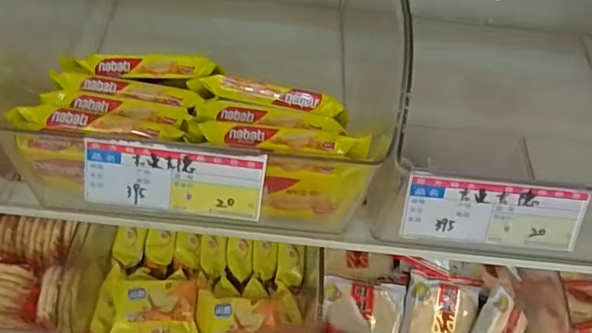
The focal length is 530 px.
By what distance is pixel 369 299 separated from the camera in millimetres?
562

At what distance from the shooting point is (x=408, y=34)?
308 mm

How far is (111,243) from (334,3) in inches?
14.90

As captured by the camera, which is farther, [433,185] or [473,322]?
[473,322]

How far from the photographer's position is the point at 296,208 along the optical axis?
371mm

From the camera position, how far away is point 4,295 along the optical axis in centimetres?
56.6

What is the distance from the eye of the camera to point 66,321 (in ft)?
1.88

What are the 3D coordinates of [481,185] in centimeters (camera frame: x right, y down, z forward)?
(10.7, 1.1, 31.6)

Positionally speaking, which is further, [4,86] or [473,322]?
[473,322]

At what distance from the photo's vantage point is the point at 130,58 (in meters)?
0.38

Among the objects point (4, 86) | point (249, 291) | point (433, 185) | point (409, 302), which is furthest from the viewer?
point (249, 291)

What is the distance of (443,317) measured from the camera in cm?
56.4

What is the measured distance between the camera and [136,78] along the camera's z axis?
0.38 meters

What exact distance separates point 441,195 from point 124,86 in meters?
0.22

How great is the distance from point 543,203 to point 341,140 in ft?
0.41

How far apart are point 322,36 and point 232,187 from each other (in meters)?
0.26

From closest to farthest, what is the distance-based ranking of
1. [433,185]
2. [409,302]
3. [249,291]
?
[433,185] < [409,302] < [249,291]

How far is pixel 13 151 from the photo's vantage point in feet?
1.10

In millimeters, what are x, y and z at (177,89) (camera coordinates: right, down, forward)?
(-83, -54, 368)

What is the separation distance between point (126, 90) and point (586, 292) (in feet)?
1.91

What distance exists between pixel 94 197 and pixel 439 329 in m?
0.40

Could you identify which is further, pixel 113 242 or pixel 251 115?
pixel 113 242

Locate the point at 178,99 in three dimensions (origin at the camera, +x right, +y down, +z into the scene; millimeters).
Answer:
(-81, -46, 364)
